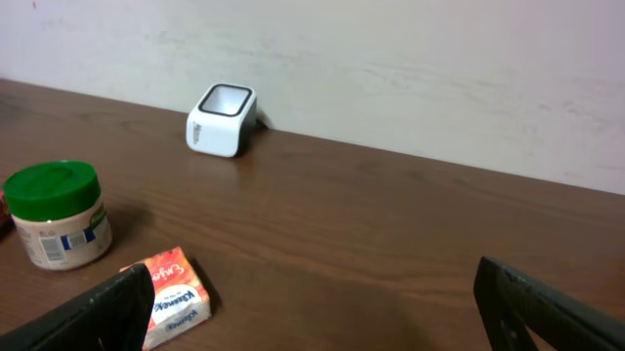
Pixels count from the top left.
**Question:** In the approach direction, what's the distance between the fingertips and the small jar near (53, 191) (cm)? Answer in a sentence.
**Answer:** The gripper's remaining advance to be level with the small jar near (53, 191) is 15.3 centimeters.

**Question:** To center the gripper on the small jar near (53, 191), go left or right? Answer in a sentence.
**Answer:** To grasp the small jar near (53, 191), the jaws have to slide left.

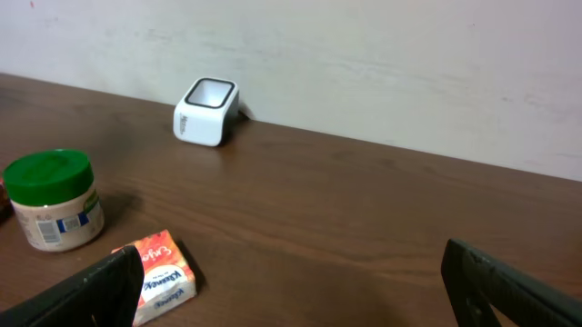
**Question:** In the approach direction, what's the distance between the fingertips and the small jar near (49, 185) (cm)? Answer in a sentence.
**Answer:** The gripper's remaining advance to be level with the small jar near (49, 185) is 14.5 centimeters.

**Question:** To center the gripper on the small jar near (49, 185), go left or right? Answer in a sentence.
**Answer:** To grasp the small jar near (49, 185), the jaws have to slide left.

